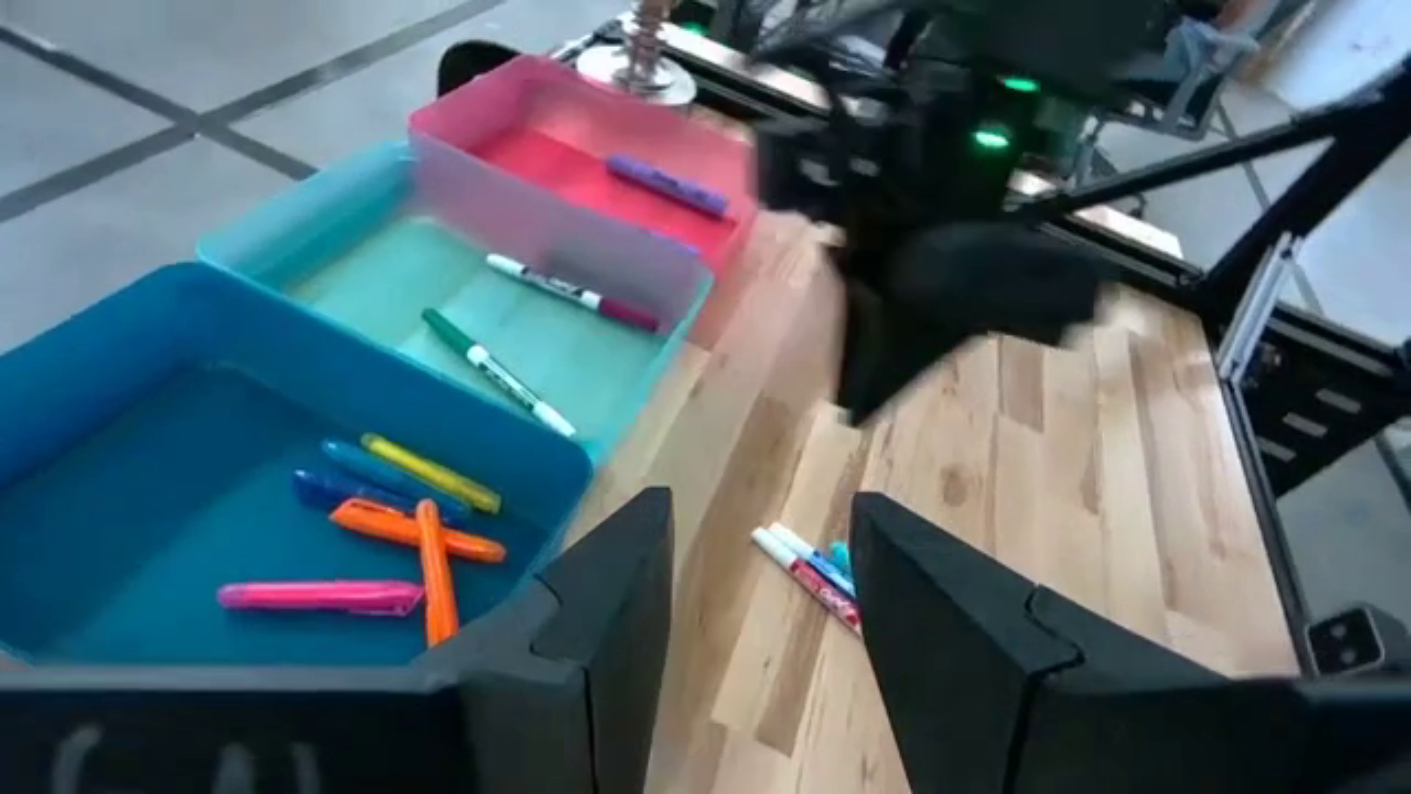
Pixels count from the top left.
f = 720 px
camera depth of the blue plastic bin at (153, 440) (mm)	371
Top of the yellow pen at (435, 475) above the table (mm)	16
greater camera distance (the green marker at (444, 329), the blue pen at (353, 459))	green marker
